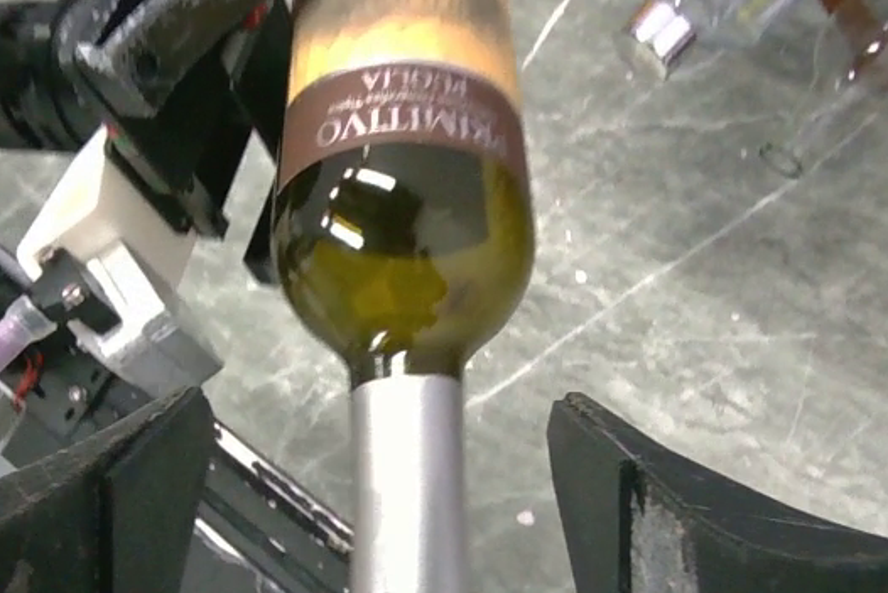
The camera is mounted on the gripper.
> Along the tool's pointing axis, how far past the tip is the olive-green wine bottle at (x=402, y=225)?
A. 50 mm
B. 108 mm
A. 50 mm
